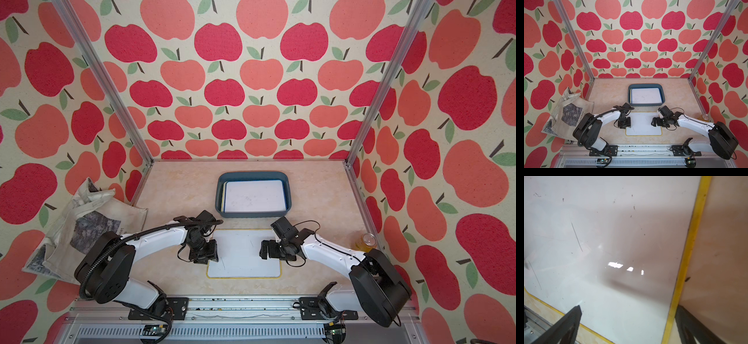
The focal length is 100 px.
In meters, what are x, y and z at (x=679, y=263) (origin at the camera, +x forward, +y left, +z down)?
(0.091, -0.037, 0.003)

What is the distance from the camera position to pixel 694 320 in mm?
77

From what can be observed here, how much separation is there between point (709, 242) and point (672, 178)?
0.173 ft

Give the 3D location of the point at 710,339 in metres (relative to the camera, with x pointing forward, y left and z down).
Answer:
(0.063, -0.043, 0.043)

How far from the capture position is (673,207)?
0.262 feet

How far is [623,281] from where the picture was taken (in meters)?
0.115

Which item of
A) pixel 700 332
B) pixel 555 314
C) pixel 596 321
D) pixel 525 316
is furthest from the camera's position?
pixel 525 316

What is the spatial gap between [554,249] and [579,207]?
3.01 inches

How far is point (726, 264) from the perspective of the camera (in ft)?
0.269

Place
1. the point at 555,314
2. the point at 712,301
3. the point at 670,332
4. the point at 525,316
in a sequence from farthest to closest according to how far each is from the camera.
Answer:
the point at 525,316
the point at 555,314
the point at 670,332
the point at 712,301

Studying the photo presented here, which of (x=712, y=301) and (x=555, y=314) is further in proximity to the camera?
(x=555, y=314)

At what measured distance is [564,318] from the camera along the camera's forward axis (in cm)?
7.4

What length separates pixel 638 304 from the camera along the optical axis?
0.384 ft

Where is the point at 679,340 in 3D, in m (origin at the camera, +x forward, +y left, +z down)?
(0.113, -0.045, 0.080)

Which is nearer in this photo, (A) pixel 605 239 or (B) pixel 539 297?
(A) pixel 605 239

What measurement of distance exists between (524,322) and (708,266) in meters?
0.437

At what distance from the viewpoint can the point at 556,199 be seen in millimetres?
110

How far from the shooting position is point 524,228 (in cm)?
14.4

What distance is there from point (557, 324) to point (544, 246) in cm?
12.8

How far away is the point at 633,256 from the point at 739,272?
8.2cm

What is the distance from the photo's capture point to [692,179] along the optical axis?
73 mm

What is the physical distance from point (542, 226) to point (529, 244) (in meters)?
0.055

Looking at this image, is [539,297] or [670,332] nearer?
[670,332]
